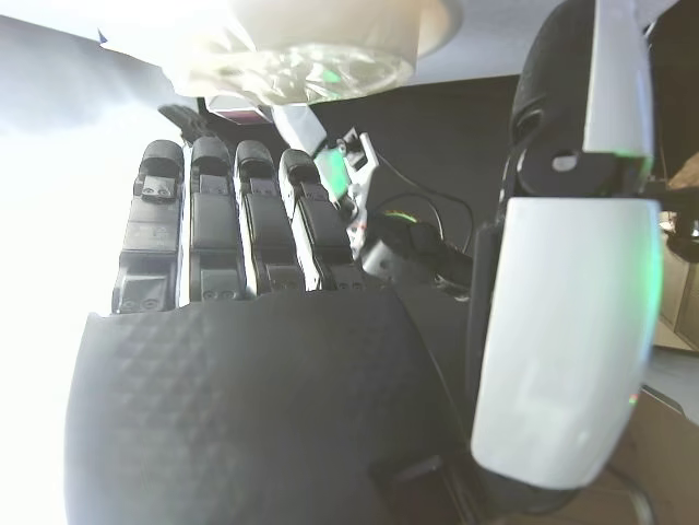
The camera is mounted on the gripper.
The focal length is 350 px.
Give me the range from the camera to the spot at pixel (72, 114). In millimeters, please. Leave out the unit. 408
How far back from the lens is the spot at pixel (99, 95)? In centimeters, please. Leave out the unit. 43.3
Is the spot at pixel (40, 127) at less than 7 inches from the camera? no
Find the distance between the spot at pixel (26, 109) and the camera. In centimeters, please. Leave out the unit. 36.7
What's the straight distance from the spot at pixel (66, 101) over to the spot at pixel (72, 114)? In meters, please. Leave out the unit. 0.015
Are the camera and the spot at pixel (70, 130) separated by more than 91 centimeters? no
